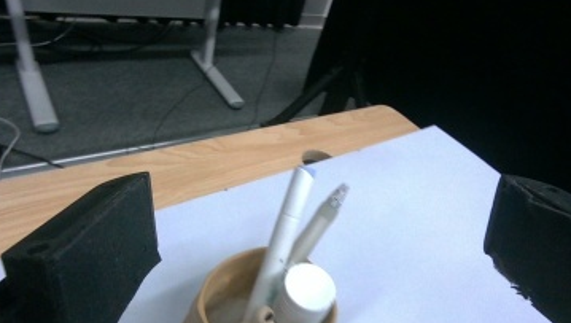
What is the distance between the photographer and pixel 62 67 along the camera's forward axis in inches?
57.92

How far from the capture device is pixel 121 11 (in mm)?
1443

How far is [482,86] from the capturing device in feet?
3.551

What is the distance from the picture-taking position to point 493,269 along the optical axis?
0.356 meters

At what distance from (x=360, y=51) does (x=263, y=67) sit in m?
0.705

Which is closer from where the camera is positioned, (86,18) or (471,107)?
(471,107)

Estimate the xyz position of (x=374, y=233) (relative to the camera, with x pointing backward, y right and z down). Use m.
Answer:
(-0.350, 0.091, 0.073)

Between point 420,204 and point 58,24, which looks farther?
point 58,24

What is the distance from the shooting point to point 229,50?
2037 millimetres

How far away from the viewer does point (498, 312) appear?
314 mm

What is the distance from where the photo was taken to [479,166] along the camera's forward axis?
0.515 metres

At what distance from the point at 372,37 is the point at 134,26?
4.284 ft

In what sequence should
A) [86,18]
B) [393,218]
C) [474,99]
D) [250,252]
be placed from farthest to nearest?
[86,18] > [474,99] > [393,218] > [250,252]

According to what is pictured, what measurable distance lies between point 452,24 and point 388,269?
3.579 ft

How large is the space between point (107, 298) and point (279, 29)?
8.528ft

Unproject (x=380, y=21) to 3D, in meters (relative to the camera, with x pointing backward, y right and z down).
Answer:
(-1.387, 0.379, -0.556)

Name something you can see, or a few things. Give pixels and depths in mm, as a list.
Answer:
- white pen [290, 221]: 181 mm
- grey pen [320, 221]: 201 mm
- white-capped tube [306, 293]: 156 mm

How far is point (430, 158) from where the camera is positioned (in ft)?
1.620
